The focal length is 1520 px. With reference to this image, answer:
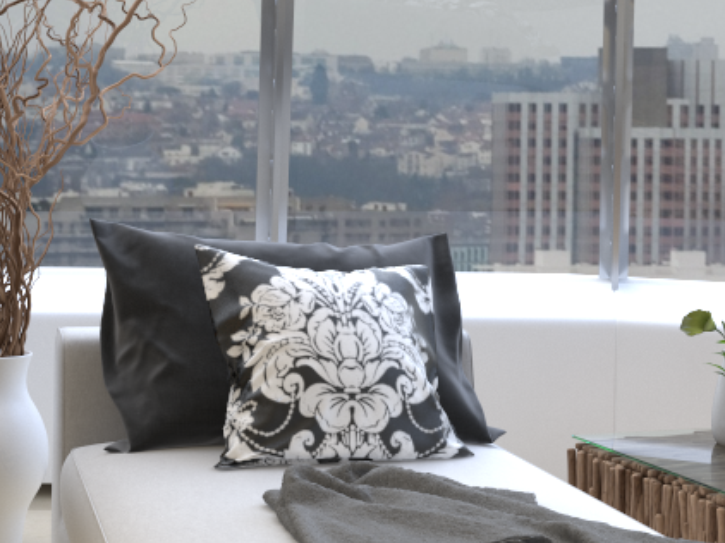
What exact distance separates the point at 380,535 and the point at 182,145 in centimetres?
294

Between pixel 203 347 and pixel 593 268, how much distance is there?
93.9 inches

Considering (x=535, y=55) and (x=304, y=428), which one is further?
(x=535, y=55)

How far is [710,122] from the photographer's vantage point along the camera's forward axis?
5.46 metres

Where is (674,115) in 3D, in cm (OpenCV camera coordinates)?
(113, -56, 552)

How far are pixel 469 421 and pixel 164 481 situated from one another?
0.89 metres

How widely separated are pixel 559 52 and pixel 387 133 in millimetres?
691

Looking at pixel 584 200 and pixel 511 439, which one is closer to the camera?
pixel 511 439

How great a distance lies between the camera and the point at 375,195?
5665 millimetres

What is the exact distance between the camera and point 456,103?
5558 mm

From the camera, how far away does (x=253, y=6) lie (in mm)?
5372

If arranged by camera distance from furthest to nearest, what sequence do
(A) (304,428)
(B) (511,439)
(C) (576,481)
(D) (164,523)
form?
(B) (511,439) > (C) (576,481) > (A) (304,428) > (D) (164,523)

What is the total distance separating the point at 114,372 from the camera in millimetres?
3940

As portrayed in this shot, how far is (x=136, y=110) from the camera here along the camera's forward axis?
216 inches

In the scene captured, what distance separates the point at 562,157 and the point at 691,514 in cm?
219

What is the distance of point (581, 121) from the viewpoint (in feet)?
18.4

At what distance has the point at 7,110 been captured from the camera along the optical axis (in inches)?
175

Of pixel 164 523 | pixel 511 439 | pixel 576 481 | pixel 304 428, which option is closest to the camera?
pixel 164 523

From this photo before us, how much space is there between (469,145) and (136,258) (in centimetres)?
196

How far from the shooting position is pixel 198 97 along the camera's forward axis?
548 centimetres

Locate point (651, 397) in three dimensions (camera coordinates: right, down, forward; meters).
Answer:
(0.98, 0.42, 5.27)

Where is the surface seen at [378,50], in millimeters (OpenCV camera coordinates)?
(59, -797, 5462)

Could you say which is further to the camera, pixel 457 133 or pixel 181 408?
pixel 457 133
